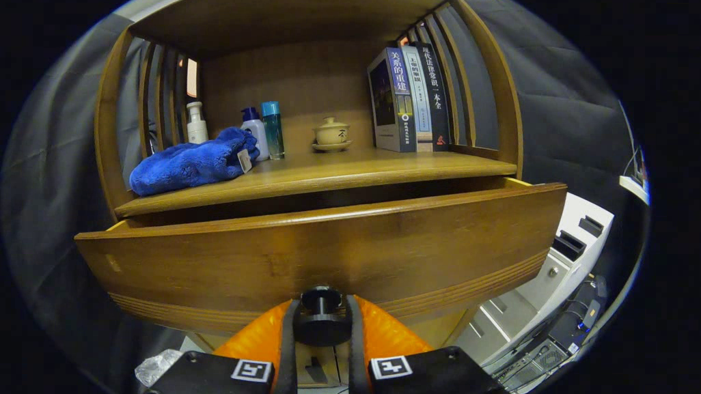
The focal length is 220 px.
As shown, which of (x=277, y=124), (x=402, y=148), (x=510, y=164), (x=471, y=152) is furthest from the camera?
(x=277, y=124)

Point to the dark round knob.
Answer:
[321,317]

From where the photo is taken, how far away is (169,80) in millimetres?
297

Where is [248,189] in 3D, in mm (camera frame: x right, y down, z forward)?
(-104, -10, 213)

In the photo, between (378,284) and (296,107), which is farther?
(296,107)

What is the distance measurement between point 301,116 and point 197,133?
270mm

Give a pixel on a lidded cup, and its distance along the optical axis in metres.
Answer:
(331, 133), 0.482 metres

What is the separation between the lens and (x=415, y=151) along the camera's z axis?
1.364 ft

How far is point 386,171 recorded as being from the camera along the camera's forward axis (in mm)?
238

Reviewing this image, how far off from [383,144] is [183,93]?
0.502 m

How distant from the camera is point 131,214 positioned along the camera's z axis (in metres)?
0.192

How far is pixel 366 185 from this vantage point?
23.1cm

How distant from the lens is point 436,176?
239mm

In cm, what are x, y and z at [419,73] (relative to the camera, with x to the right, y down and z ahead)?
(14.3, -28.1, 36.3)

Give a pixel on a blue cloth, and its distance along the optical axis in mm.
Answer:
(190, 163), 229 mm

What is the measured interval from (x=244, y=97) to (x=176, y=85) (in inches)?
8.03

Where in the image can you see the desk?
[358,163]

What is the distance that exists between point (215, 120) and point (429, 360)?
0.681 metres

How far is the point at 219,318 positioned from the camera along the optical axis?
0.470 feet

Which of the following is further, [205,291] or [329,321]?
[205,291]

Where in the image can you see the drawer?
(317,252)

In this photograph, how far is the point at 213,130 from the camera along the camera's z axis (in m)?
0.515
